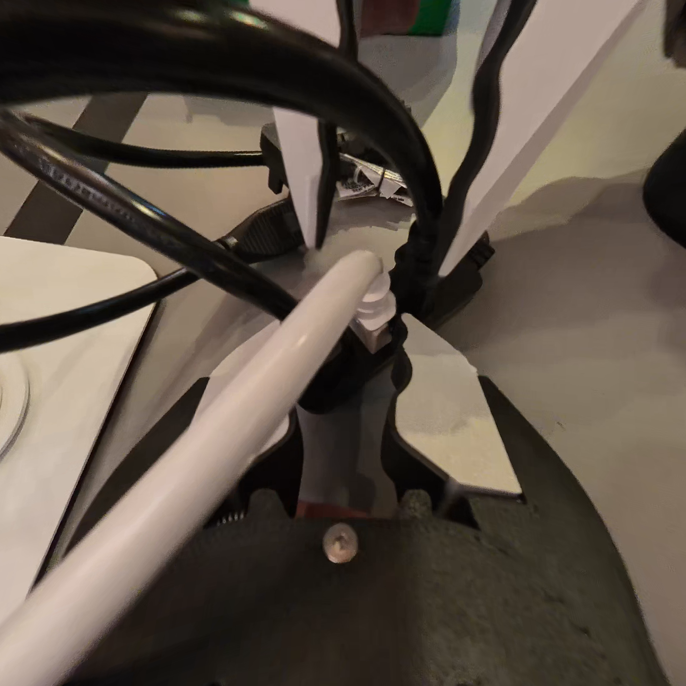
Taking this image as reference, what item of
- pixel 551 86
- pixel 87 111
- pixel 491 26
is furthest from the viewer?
pixel 87 111

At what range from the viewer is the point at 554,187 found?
20.1 cm

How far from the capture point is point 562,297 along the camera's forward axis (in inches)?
6.93

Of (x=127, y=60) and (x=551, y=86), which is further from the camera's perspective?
(x=551, y=86)

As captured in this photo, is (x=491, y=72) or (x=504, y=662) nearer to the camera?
(x=504, y=662)

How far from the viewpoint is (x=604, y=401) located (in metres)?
0.16

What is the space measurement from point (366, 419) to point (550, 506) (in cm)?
10.4

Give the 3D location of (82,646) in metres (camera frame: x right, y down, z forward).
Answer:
(-0.029, 0.033, 0.032)

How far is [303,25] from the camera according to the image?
6.2 centimetres

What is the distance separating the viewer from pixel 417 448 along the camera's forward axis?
68 mm

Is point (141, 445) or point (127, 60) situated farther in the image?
point (141, 445)

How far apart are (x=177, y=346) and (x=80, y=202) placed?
0.12 meters

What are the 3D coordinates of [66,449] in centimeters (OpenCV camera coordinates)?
(-14.6, 5.6, 15.2)

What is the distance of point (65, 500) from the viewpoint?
0.474 feet

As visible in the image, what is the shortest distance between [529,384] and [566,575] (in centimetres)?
13.1

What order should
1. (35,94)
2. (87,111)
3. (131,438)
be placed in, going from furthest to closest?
1. (87,111)
2. (131,438)
3. (35,94)

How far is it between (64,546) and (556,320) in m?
0.29

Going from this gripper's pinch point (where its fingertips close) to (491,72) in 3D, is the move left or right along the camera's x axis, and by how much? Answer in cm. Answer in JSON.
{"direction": "right", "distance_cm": 3.2}

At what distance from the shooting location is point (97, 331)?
17.3cm

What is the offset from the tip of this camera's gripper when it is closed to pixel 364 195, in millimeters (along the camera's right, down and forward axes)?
(15, -90, 54)

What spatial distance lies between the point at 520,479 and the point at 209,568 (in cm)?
6.2

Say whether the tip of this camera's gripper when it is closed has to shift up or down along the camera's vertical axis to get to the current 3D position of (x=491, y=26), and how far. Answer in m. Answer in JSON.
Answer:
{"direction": "up", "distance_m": 0.089}

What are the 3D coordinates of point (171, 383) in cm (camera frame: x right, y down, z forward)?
(-9.9, 2.3, 16.6)

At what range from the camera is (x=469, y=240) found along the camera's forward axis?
0.284ft

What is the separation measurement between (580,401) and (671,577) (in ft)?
0.27

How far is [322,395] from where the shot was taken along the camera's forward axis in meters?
0.14

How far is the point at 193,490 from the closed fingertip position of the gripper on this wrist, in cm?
11.0
